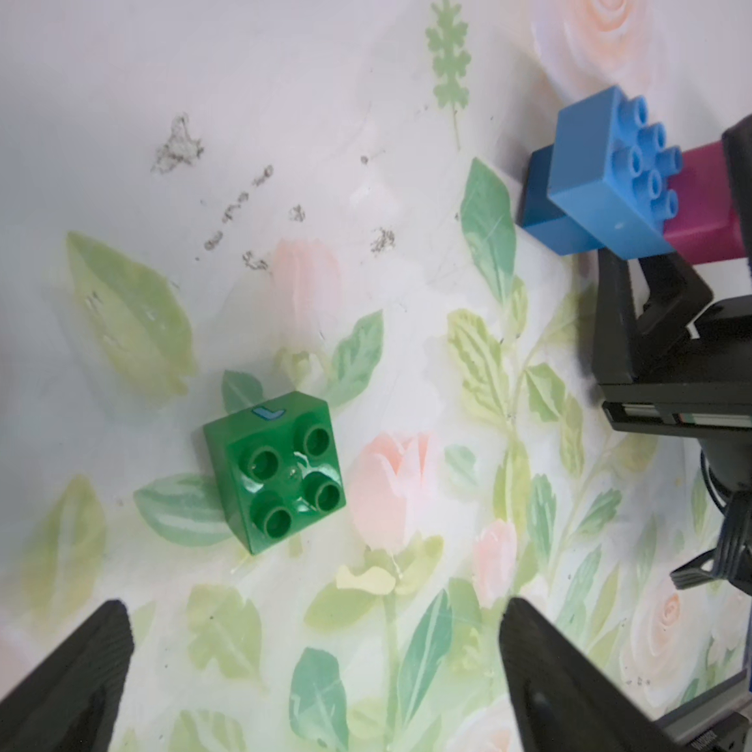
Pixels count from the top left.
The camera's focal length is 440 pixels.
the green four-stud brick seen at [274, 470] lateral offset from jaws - Left 1.2 cm
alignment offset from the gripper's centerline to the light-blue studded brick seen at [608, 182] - Right 9.7 cm, then up 7.7 cm
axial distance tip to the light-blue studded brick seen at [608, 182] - 9.6 cm
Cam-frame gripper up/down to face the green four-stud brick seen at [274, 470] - Up
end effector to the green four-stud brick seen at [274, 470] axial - 3.0 cm
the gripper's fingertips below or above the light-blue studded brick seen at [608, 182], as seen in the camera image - Below
